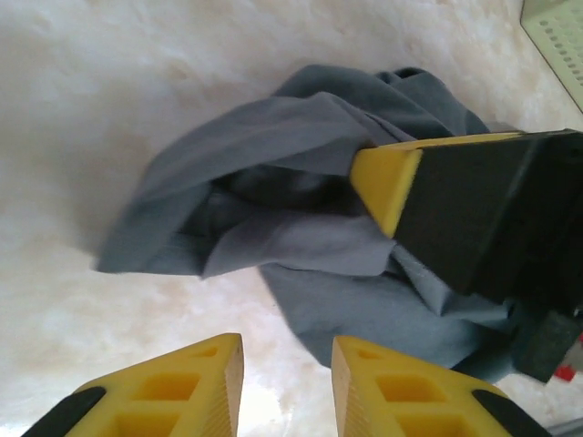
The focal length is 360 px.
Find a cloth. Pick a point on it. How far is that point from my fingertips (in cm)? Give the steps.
Where the fingertips would meet: pixel (288, 352), depth ≈ 9.4 cm
Cloth: pixel (251, 190), depth ≈ 18.9 cm
Ahead = object depth - fingertip depth = 18.9 - 9.4 = 9.5 cm
Right of the fingertips ≈ -1.8 cm
Down from the fingertips ≈ -5.0 cm
Distance = sqrt(ahead^2 + right^2 + down^2) = sqrt(9.5^2 + (-1.8)^2 + (-5.0)^2) = 10.9 cm
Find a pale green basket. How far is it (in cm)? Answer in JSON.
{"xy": [551, 22], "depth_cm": 43.7}
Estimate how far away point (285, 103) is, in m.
0.175
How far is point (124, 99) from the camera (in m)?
0.191
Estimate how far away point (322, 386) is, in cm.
25.4
